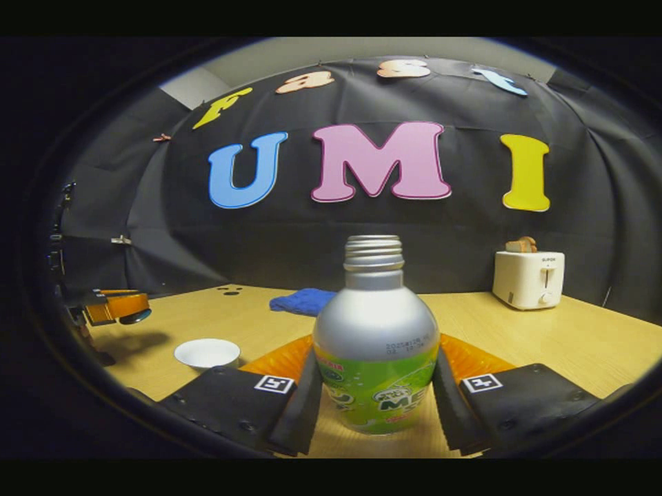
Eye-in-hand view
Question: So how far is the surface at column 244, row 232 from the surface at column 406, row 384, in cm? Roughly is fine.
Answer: Estimated: 70 cm.

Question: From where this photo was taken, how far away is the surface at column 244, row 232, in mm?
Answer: About 689 mm from the camera.

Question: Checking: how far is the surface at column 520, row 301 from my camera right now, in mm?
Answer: Roughly 344 mm.

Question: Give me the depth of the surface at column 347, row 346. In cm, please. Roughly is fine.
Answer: The camera is 9 cm from the surface at column 347, row 346.

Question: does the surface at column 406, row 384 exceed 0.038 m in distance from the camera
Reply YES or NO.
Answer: YES

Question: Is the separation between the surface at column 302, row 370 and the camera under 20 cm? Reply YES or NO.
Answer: YES

